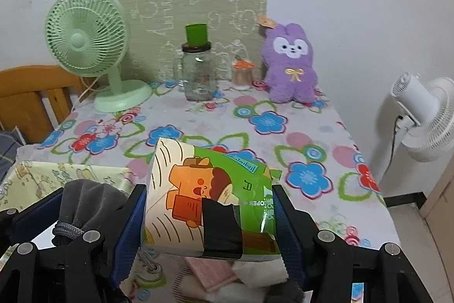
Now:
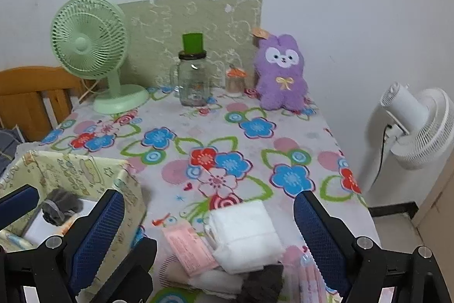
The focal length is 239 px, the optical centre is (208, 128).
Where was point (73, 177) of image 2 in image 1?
hidden
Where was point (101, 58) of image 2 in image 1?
[100, 54]
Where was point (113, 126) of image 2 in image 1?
[115, 125]
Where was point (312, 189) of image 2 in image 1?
[329, 189]
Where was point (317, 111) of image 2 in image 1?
[328, 103]
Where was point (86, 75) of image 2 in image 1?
[85, 72]
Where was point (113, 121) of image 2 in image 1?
[115, 119]
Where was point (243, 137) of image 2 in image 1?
[253, 133]
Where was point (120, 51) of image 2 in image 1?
[120, 46]
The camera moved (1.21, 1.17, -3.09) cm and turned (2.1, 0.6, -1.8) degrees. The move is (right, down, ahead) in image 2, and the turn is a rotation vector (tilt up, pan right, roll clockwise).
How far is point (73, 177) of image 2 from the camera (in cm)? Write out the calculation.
Same point in image 1: hidden, so can't triangulate
Estimated depth ≈ 31.3 cm
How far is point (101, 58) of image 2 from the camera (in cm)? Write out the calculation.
Same point in image 1: (100, 54)
Lens distortion: too large to triangulate
Estimated depth ≈ 50.6 cm
